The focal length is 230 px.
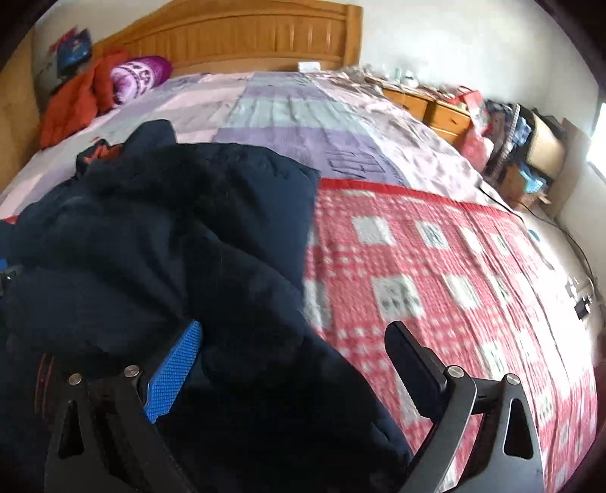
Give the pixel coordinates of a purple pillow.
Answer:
[141, 76]

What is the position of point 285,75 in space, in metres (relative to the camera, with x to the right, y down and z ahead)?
(-0.064, -1.038, 1.053)

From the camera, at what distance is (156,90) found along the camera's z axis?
918mm

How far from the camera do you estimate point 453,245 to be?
0.233m

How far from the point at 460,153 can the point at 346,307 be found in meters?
2.026

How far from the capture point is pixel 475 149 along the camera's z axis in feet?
4.315

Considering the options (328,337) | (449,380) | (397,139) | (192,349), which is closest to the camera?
(449,380)

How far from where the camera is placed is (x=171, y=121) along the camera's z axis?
480mm

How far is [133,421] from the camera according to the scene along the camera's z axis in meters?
0.042

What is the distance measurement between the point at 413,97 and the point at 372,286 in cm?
158.5

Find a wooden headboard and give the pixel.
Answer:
[264,34]

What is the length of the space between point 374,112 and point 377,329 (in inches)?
27.93

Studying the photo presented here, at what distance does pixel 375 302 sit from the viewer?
17.7 cm

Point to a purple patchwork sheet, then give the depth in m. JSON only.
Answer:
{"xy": [287, 125], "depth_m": 0.428}

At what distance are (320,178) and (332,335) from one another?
0.205 metres

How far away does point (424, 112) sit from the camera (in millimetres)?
1212

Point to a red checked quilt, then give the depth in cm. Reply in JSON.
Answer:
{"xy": [435, 265], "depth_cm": 20.7}

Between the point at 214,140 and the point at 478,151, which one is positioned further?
the point at 478,151

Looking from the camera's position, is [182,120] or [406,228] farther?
[182,120]

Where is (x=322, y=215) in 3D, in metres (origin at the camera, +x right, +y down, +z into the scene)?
(0.027, -0.042, 0.240)

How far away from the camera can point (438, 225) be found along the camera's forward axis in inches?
10.03
